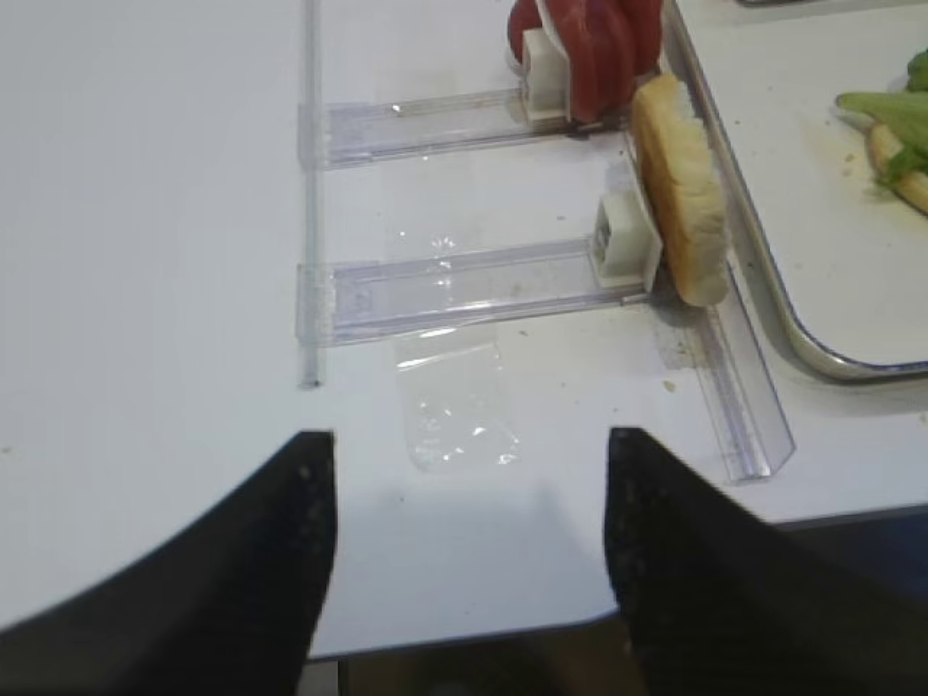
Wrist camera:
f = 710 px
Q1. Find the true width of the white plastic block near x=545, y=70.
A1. 0.8 inches

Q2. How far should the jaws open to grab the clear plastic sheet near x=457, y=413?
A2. 1.7 inches

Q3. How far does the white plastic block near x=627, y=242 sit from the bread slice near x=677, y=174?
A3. 1.9 inches

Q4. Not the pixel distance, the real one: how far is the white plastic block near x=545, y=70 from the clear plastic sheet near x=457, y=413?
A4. 6.6 inches

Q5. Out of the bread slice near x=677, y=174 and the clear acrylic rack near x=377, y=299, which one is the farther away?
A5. the clear acrylic rack

